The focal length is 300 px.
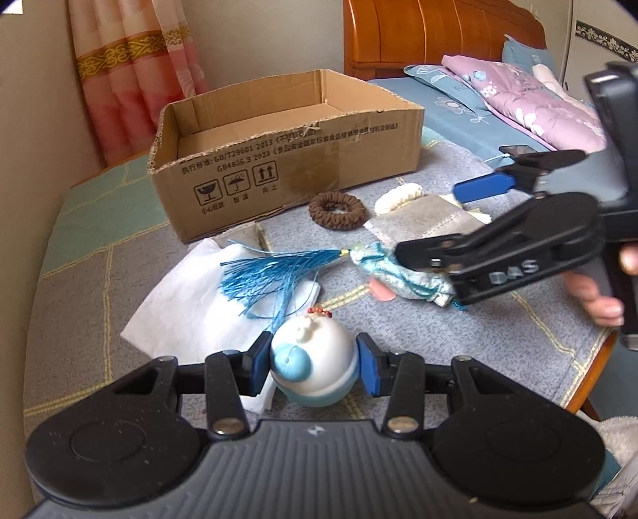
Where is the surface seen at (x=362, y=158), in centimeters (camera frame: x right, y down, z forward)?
(4.4, -10.2, 26.1)

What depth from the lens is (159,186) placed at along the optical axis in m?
0.197

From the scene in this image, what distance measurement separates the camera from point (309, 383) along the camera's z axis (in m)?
0.119

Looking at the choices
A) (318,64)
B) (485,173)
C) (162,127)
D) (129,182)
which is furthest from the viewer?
(318,64)

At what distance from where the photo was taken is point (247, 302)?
0.183m

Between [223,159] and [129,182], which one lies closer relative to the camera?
[223,159]

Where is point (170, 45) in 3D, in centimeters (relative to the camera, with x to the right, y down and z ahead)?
(-36.2, -55.5, 51.9)

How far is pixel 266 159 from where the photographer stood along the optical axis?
0.223 meters

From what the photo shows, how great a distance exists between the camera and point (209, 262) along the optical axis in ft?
0.631

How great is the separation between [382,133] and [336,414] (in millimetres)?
232

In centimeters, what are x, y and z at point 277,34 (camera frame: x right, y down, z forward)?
(-15.0, -92.4, 89.9)

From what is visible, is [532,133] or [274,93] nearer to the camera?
[274,93]

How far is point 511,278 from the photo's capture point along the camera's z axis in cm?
11.5

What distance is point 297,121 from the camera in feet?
1.283

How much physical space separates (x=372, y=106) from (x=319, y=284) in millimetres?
249

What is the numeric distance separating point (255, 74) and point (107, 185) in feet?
3.030

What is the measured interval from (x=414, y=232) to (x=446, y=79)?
1.048 meters

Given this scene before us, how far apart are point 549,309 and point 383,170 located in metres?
0.203

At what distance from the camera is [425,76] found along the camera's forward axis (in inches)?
37.16

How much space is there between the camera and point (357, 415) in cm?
15.0

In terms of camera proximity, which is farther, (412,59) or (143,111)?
(412,59)

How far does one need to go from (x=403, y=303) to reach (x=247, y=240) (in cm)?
12.4

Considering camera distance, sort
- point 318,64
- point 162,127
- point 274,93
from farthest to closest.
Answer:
point 318,64 → point 274,93 → point 162,127
